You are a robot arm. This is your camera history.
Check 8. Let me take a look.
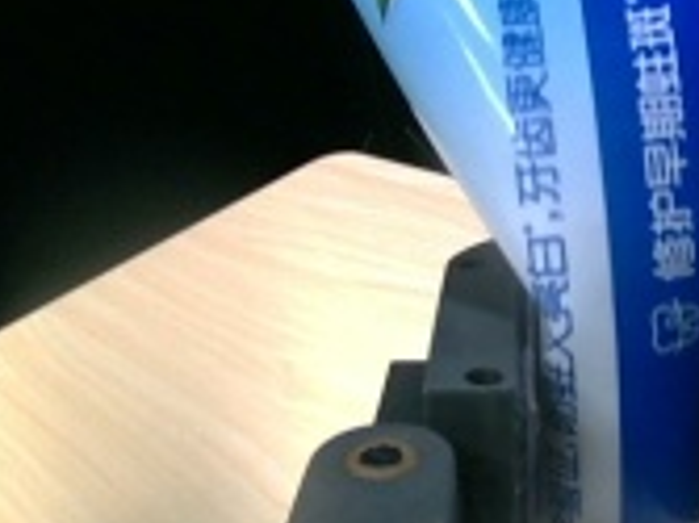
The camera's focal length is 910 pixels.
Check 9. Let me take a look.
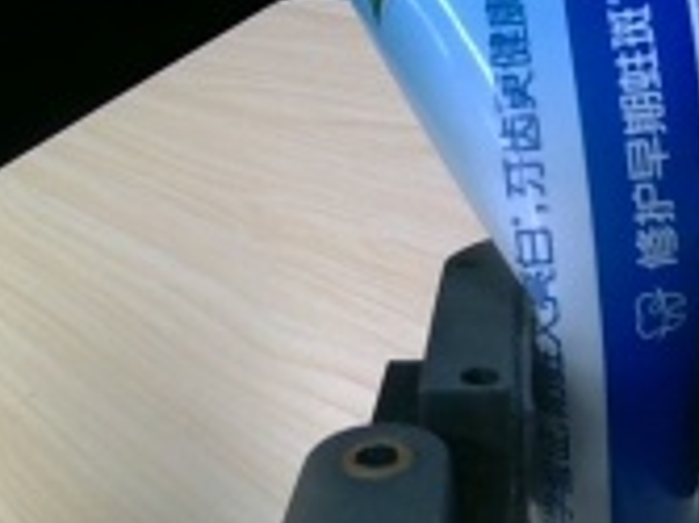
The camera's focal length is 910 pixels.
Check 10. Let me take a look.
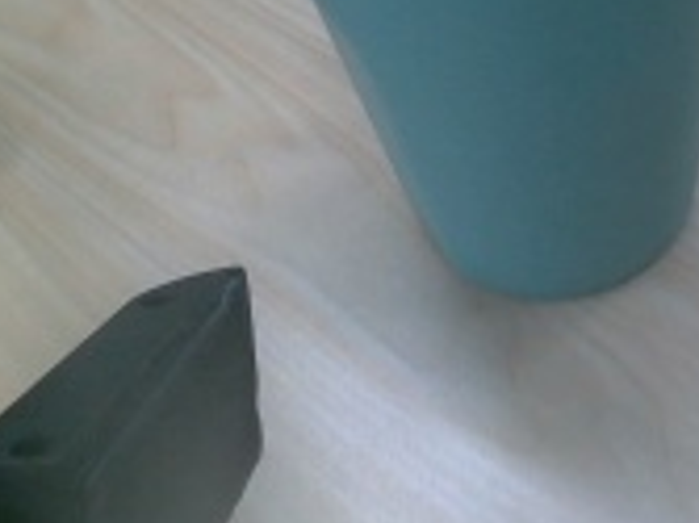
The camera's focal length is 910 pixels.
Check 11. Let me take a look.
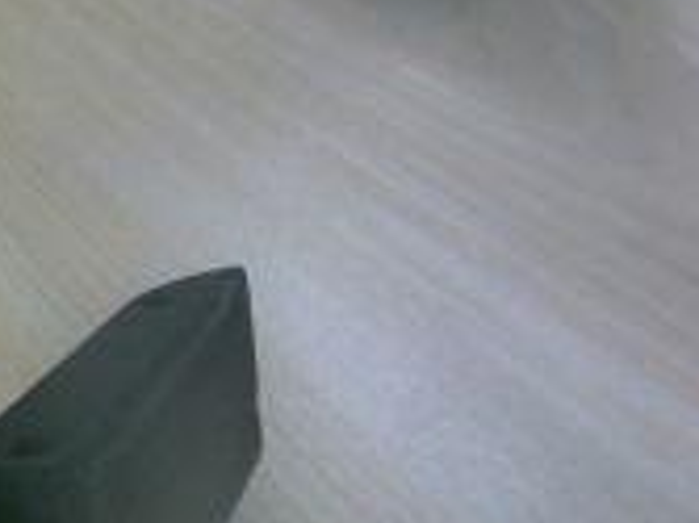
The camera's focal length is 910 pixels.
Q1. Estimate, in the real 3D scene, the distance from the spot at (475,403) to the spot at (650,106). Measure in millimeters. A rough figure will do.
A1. They're about 68 mm apart.

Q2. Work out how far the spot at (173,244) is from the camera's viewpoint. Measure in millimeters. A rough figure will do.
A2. It's 171 mm away.

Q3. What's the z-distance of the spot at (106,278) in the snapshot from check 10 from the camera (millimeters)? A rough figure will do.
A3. About 248 mm from the camera.

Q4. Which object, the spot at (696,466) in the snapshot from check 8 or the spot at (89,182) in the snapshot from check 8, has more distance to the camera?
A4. the spot at (89,182) in the snapshot from check 8

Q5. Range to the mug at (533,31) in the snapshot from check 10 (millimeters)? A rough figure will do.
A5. Roughly 140 mm.

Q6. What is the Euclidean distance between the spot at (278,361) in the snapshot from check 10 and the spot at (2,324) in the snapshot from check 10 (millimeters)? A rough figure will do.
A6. My estimate is 76 mm.

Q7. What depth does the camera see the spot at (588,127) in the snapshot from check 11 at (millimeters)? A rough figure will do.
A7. Its depth is about 166 mm.

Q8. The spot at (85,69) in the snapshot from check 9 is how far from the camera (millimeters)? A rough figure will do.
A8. Approximately 1289 mm.

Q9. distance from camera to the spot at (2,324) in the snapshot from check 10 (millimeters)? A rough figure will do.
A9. Its depth is about 247 mm.

